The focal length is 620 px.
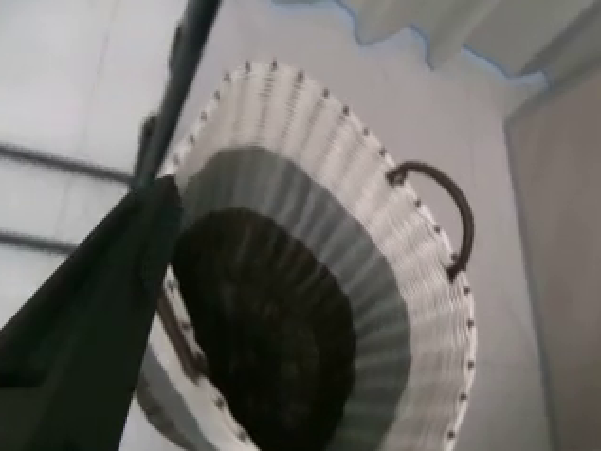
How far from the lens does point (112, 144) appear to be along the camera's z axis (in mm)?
1090

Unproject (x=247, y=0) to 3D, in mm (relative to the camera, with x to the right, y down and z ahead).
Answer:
(-111, -476, 1301)

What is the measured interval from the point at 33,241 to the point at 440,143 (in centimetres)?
85.4

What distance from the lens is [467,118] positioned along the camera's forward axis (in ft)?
4.691

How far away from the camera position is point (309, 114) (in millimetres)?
768

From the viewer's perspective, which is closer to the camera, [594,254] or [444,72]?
[594,254]

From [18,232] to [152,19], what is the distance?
1.596 ft

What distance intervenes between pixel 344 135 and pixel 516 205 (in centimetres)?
78.3

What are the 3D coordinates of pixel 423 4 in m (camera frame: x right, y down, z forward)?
(0.272, -0.490, 1.324)

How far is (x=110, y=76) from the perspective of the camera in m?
1.135

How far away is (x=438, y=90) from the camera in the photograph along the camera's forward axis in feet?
4.680

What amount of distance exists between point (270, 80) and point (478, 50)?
91.2 cm

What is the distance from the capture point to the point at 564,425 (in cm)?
116.6

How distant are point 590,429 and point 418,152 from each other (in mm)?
662

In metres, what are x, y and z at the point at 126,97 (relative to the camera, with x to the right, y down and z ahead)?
(-0.311, -0.231, 1.131)

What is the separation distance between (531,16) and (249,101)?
87.5cm

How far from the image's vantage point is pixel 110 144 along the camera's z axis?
3.571 feet

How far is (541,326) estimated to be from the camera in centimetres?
126.1

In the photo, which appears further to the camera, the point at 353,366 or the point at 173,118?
the point at 353,366

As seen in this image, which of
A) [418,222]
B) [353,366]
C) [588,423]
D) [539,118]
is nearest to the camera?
[418,222]

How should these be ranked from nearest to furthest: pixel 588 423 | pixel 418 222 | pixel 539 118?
pixel 418 222, pixel 588 423, pixel 539 118

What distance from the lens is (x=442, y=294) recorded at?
0.717m
